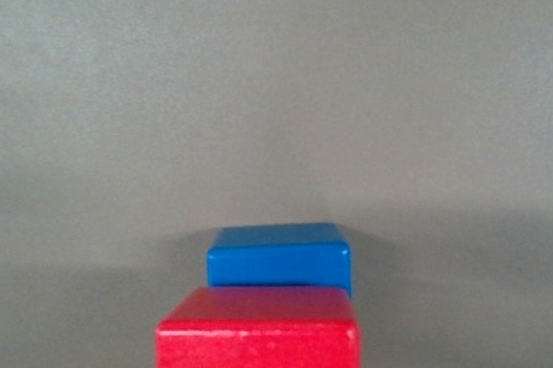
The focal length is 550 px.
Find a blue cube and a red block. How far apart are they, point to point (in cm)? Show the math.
Blue cube: pixel (286, 253), depth: about 18.8 cm
Red block: pixel (258, 361), depth: about 13.5 cm
Gap in the image plane: about 2.6 cm
Depth gap = 18.8 - 13.5 = 5.3 cm
Straight-line distance = sqrt(gap in the image plane^2 + depth gap^2) = sqrt(2.6^2 + 5.3^2) = 5.9 cm
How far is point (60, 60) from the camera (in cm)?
22.0
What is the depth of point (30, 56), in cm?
21.9
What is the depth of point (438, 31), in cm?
22.1
